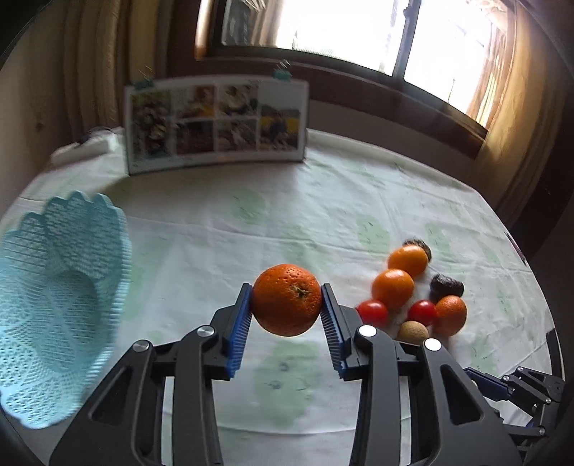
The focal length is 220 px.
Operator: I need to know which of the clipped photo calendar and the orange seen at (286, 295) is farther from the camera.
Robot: the clipped photo calendar
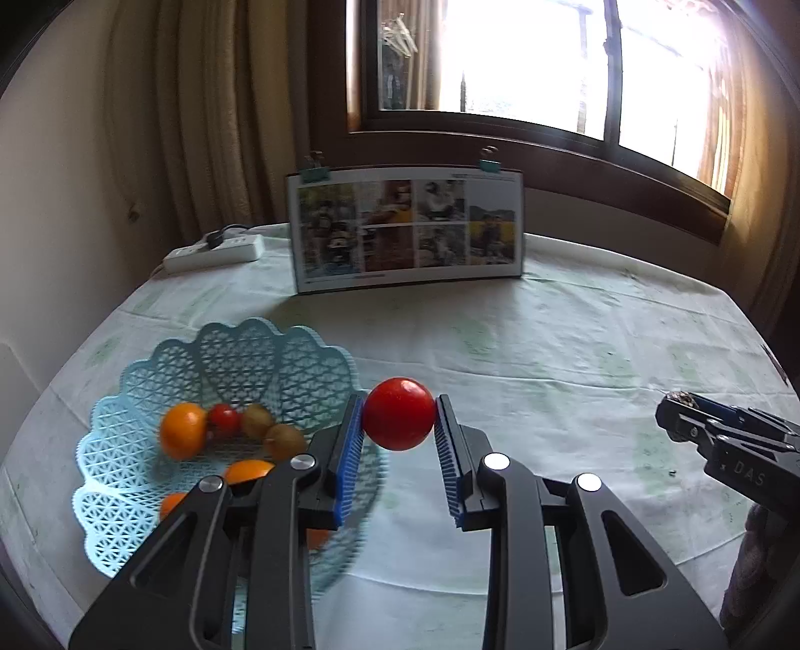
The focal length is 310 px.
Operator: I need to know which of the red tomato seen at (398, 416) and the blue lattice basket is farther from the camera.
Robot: the blue lattice basket
